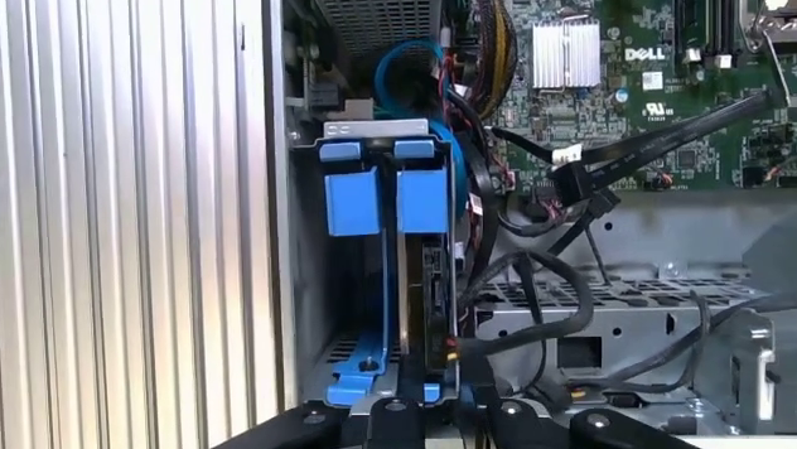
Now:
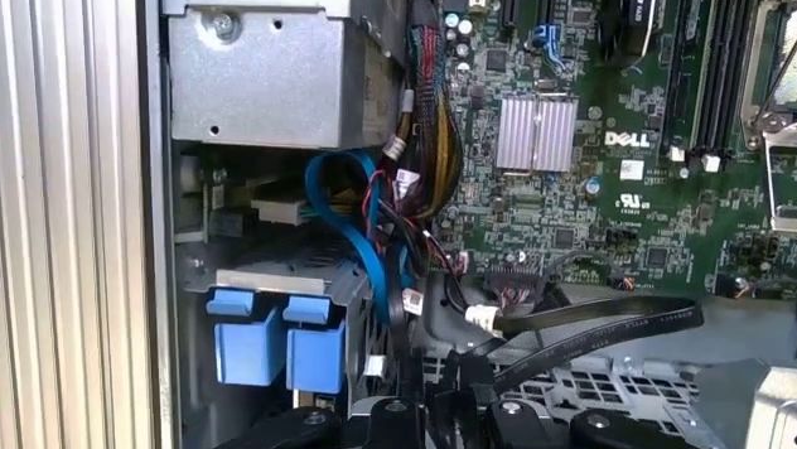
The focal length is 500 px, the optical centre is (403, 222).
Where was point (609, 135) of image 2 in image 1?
[628, 52]
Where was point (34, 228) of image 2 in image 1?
[77, 204]
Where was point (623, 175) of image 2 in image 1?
[645, 86]
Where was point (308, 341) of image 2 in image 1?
[416, 180]
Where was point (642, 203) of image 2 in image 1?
[666, 110]
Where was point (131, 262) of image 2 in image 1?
[178, 227]
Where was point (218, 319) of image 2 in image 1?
[328, 169]
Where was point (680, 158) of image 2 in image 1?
[697, 57]
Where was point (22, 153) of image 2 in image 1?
[66, 130]
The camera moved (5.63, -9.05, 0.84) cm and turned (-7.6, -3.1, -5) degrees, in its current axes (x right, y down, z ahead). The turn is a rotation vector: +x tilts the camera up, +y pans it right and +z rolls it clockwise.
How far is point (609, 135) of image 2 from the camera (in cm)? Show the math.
Same point in image 1: (628, 52)
Lens distortion: small
Corrected for the turn = (628, 52) rotated by (7.6, 3.1, 5) degrees = (693, -8)
Disparity in y = -8 - 135 = -143 px
Pixels from centre = -8 - 222 = -230 px
Depth = (focal length × move down - pixels from centre × move ahead) / disparity = (500 × (-9.05) - (-230) × 0.84) / (-143) = (-4525 - (-193.2)) / (-143) = -4331.8 / (-143) = 30.3 cm
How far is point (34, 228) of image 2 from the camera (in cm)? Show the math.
Same point in image 1: (77, 204)
Lens distortion: small
Corrected for the turn = (77, 204) rotated by (7.6, 3.1, 5) degrees = (115, 112)
Disparity in y = 112 - 228 = -116 px
Pixels from centre = 112 - 222 = -110 px
Depth = (focal length × move down - pixels from centre × move ahead) / disparity = (500 × (-9.05) - (-110) × 0.84) / (-116) = (-4525 - (-92.4)) / (-116) = -4432.6 / (-116) = 38.2 cm
